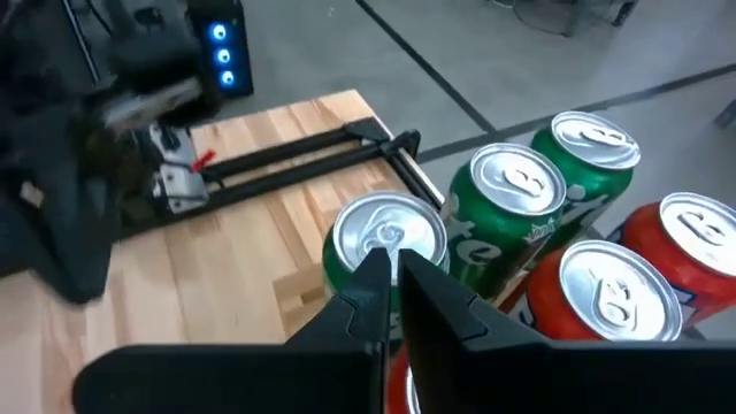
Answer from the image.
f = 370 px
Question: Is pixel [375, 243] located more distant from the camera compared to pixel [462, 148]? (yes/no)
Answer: No.

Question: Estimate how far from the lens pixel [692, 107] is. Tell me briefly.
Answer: Maybe 7.3 ft.

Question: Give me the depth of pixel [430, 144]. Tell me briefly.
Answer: 6.2 ft from the camera.

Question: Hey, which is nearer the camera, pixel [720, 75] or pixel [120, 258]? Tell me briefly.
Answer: Pixel [120, 258] is closest.

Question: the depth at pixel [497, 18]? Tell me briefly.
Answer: Somewhere near 9.2 ft.

